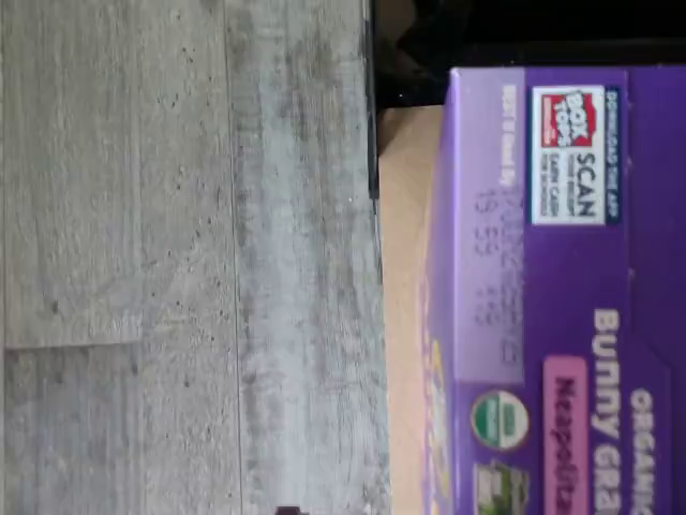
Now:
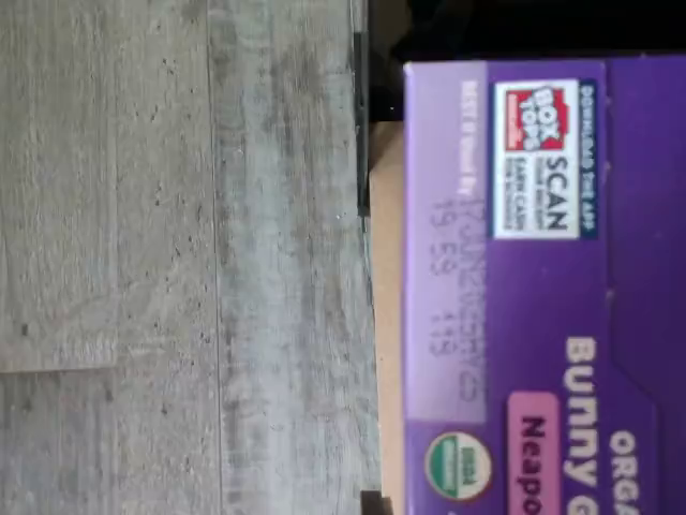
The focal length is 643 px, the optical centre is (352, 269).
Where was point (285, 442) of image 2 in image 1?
[300, 414]
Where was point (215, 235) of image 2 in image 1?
[233, 217]
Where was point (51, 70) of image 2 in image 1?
[77, 59]
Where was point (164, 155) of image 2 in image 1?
[184, 140]
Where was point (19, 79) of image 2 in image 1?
[47, 69]
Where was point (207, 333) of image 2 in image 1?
[226, 310]
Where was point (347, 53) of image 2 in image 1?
[359, 40]
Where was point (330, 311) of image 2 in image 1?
[342, 290]
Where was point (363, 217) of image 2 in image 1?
[374, 200]
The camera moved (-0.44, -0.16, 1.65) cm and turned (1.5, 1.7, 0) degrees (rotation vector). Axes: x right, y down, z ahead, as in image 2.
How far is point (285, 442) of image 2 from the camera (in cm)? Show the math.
In image 1: (300, 414)
Lens distortion: small
Corrected for the turn = (300, 414) rotated by (-1.5, -1.7, 0) degrees = (280, 432)
Disparity in y = 432 − 442 = -10 px
Pixels from centre = 432 − 269 = 163 px
Depth = (focal length × move down − pixels from centre × move ahead) / disparity = (643 × (-0.16) − 163 × 1.65) / (-10) = (-102.88 − 268.95) / (-10) = -371.83 / (-10) = 37.2 cm
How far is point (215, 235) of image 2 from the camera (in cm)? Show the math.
In image 1: (233, 217)
Lens distortion: small
Corrected for the turn = (233, 217) rotated by (-1.5, -1.7, 0) degrees = (213, 234)
Disparity in x = 213 − 215 = -2 px, too small to triangulate
Depth ≈ 37.8 cm
